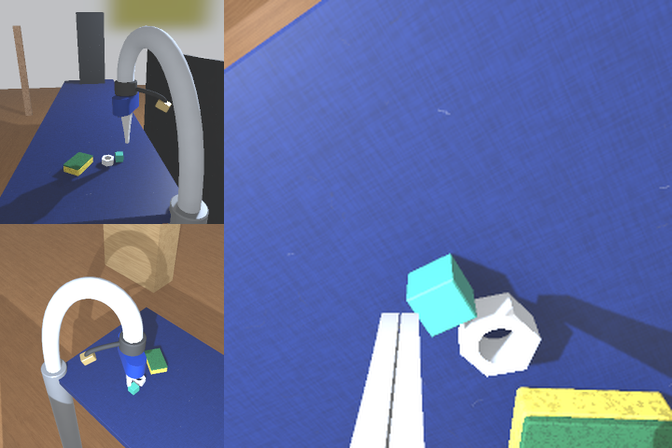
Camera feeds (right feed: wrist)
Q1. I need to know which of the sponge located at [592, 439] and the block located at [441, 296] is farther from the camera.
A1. The sponge.

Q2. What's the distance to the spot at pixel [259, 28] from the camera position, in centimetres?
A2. Approximately 79.9 cm.

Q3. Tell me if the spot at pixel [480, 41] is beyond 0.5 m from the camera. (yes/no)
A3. No.

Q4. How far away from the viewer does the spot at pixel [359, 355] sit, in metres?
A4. Approximately 0.265 m.

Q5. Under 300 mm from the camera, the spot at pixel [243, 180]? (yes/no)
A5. Yes.

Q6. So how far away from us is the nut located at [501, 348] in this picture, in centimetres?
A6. Approximately 25.5 cm.

